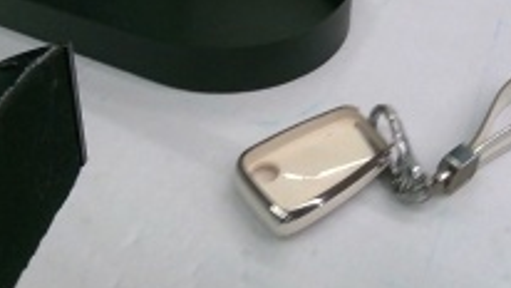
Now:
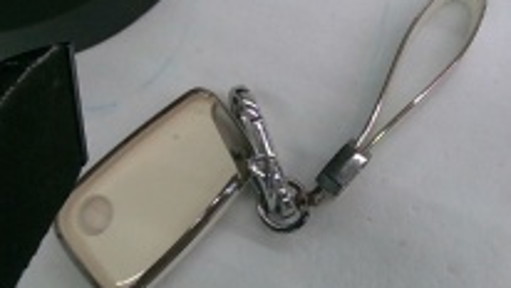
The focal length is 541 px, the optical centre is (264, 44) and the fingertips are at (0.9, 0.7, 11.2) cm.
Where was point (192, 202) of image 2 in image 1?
[341, 169]
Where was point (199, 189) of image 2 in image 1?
[347, 164]
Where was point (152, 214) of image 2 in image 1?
[310, 174]
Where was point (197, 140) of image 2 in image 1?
[344, 137]
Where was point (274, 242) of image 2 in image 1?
[402, 217]
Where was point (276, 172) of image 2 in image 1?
[408, 153]
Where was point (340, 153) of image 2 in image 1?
[455, 150]
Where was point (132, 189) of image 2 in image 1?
[295, 159]
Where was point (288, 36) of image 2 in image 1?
[406, 98]
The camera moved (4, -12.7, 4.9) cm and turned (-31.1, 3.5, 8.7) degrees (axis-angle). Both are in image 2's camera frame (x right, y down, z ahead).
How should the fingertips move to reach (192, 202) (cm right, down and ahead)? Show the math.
Match in image 1: (341, 169)
Lens distortion: small
Without the rotation = (341, 169) rotated by (31.1, -3.5, -8.7) degrees = (304, -143)
Shift in y = -143 - 202 = -345 px
Pixels from centre = -143 - 44 = -187 px
Depth = (focal length * move down - pixels from centre * move ahead) / shift = (541 * (-12.7) - (-187) * 4.9) / (-345) = (-6870.7 - (-916.3)) / (-345) = -5954.4 / (-345) = 17.3 cm
Right of the camera = (x - centre x) * depth / focal length = (192 - 264) * 17.3 / 541 = -2.3 cm
Down from the camera = (y - centre y) * depth / focal length = (202 - 44) * 17.3 / 541 = 5.1 cm
Offset = (right, down, depth) - fingertips = (-2.3, 5.1, 17.3) - (0.9, 0.7, 11.2) = (-3.2, 4.4, 6.1) cm
Between the fingers? no
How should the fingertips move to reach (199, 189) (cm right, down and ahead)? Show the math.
Match in image 1: (347, 164)
Lens distortion: small
Without the rotation = (347, 164) rotated by (31.1, -3.5, -8.7) degrees = (309, -149)
Shift in y = -149 - 189 = -338 px
Pixels from centre = -149 - 44 = -193 px
Depth = (focal length * move down - pixels from centre * move ahead) / shift = (541 * (-12.7) - (-193) * 4.9) / (-338) = (-6870.7 - (-945.7)) / (-338) = -5925 / (-338) = 17.5 cm
Right of the camera = (x - centre x) * depth / focal length = (199 - 264) * 17.5 / 541 = -2.1 cm
Down from the camera = (y - centre y) * depth / focal length = (189 - 44) * 17.5 / 541 = 4.7 cm
Offset = (right, down, depth) - fingertips = (-2.1, 4.7, 17.5) - (0.9, 0.7, 11.2) = (-3.0, 4.0, 6.3) cm
Between the fingers? no
